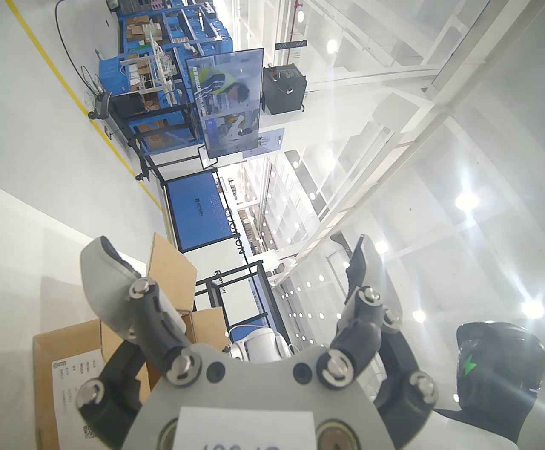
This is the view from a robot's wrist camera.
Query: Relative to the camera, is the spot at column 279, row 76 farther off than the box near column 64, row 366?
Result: yes
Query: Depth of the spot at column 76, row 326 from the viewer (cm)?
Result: 27.0cm
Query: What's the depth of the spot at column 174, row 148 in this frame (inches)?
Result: 120.6in
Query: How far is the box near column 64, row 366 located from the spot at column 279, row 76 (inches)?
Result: 127.2in
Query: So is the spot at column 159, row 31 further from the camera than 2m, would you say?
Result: yes
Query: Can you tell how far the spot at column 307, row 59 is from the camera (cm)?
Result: 348.1cm
